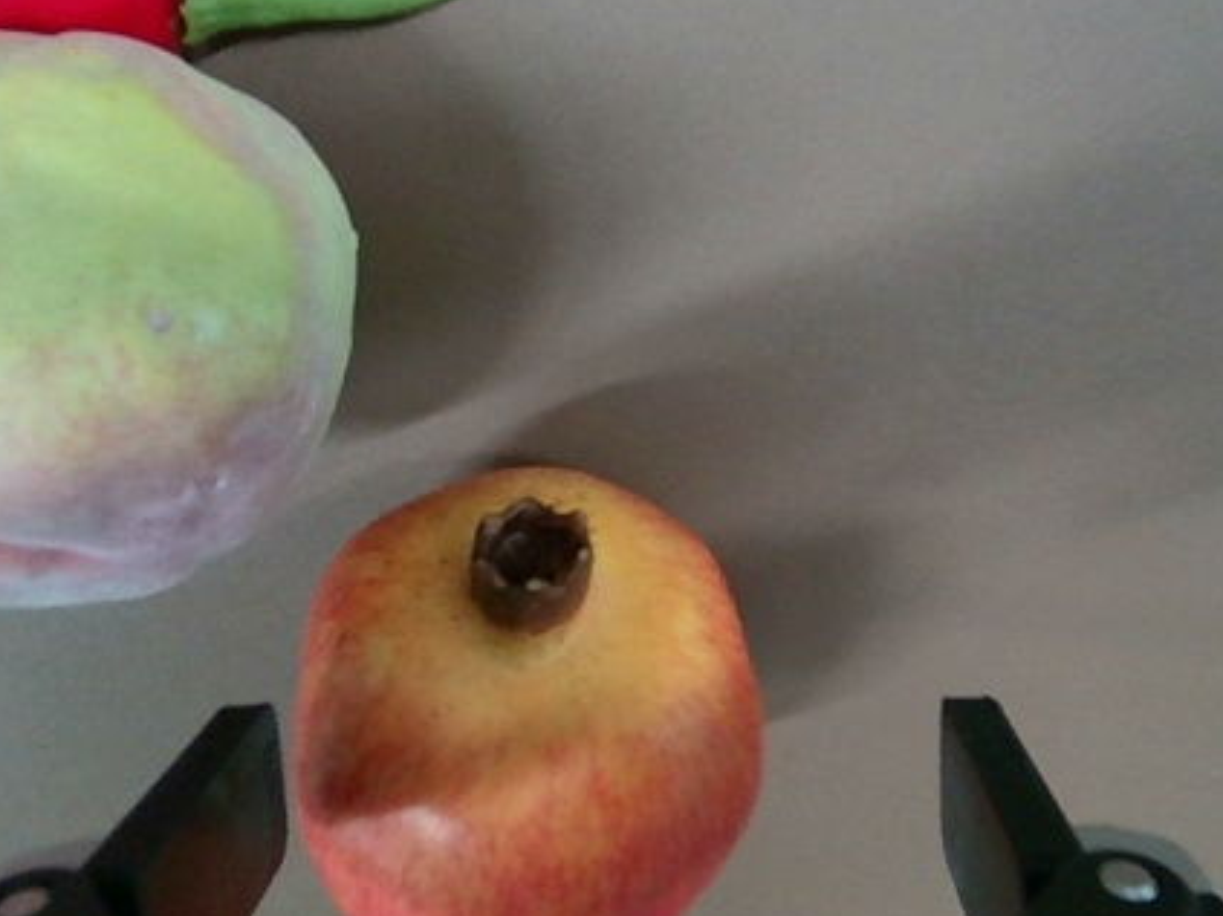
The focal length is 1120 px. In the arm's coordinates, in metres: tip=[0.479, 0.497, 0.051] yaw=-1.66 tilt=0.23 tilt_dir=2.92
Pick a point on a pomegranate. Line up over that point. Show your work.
Pomegranate: pixel (530, 744)
Where the gripper would land: (612, 720)
Offset right in the picture ≈ -0.008 m
Offset up in the picture ≈ 0.014 m, after correcting for the viewing angle (in raw pixels, the point is below the landing spot)
Picture right, in the arm's axes = (cos(yaw), sin(yaw)) = (cos(-1.66), sin(-1.66)) = (-0.089, -0.996)
Picture up, in the arm's axes = (-sin(yaw), cos(yaw)) = (0.996, -0.089)
Move = offset right * picture right + offset up * picture up = -0.008 * (-0.089, -0.996) + 0.014 * (0.996, -0.089) = (0.015, 0.007) m
New position = tip + move = (0.479, 0.497) + (0.015, 0.007) = (0.494, 0.504) m
Distance to move = sqrt(0.015^2 + 0.007^2) = 0.017 m
Lined up before the move (within 0.02 m)? 0.017 < 0.02, so yes
